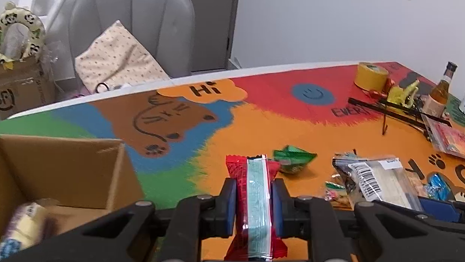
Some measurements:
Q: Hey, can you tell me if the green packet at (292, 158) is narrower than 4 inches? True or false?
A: true
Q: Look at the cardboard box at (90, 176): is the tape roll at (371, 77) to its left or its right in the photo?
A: right
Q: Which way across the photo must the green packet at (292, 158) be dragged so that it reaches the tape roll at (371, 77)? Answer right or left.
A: right
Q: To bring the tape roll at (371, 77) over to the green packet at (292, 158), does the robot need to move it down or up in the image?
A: down
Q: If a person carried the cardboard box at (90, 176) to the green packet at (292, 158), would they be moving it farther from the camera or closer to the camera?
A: farther
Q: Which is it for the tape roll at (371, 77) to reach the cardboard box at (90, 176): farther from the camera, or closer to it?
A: closer
